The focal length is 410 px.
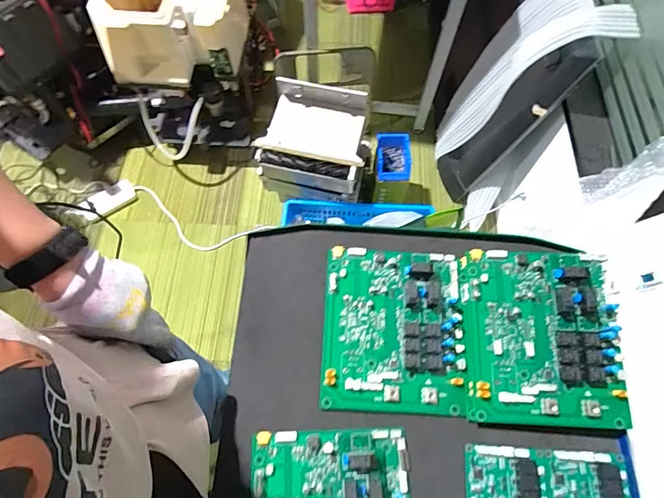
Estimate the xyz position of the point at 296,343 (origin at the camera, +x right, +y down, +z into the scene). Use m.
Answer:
(-0.044, 0.118, 0.513)

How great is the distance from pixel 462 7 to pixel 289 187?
2.355 ft

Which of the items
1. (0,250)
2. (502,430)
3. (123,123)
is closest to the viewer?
(0,250)

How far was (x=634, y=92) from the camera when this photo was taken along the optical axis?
1032mm

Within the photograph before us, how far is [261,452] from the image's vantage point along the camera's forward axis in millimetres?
457

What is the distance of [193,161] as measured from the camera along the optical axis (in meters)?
1.60

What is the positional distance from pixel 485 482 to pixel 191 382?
33.9cm

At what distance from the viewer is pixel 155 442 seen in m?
0.35

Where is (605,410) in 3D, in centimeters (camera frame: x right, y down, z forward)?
(30.8, 18.1, 46.1)

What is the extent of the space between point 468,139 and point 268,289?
1.11 m

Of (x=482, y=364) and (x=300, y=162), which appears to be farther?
(x=300, y=162)

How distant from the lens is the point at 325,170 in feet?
3.84

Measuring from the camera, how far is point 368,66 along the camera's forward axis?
1.42 meters

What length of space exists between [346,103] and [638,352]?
36.39 inches

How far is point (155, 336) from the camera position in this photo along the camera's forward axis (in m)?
0.43

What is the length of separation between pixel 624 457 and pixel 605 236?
1.785ft

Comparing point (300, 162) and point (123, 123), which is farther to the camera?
point (123, 123)

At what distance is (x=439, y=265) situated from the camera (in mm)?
549

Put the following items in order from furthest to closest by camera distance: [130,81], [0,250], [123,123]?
1. [123,123]
2. [130,81]
3. [0,250]

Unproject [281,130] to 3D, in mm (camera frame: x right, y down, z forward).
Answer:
(-149, -348, 1200)

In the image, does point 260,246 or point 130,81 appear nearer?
point 260,246

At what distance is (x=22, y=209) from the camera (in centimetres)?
36.1

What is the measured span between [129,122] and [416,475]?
1624 mm
